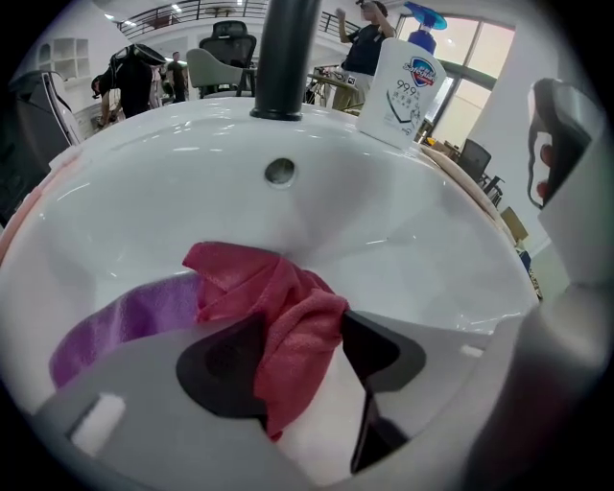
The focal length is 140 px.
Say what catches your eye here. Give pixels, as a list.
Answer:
- black faucet (282, 57)
- red towel (278, 316)
- purple towel (124, 320)

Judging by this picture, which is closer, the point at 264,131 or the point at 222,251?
the point at 264,131

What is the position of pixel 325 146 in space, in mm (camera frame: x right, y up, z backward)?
(18, 73, -97)

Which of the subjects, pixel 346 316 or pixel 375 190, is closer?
pixel 346 316

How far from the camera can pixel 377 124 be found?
119 mm

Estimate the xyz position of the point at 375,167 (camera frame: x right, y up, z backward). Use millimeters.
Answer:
(72, 73, -123)

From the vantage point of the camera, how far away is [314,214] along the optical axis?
0.442 ft

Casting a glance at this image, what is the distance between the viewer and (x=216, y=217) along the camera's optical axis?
0.105 m

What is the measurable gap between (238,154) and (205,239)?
7.6 centimetres

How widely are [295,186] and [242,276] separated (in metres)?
0.083

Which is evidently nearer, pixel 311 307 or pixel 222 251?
pixel 311 307

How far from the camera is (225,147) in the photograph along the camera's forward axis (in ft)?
0.252

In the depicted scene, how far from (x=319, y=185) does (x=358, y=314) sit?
10.2 centimetres

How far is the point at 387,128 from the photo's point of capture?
0.119 metres

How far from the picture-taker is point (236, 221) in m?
0.113

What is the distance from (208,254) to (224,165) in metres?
0.074

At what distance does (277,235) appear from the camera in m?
0.136

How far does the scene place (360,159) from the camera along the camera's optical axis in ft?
0.372
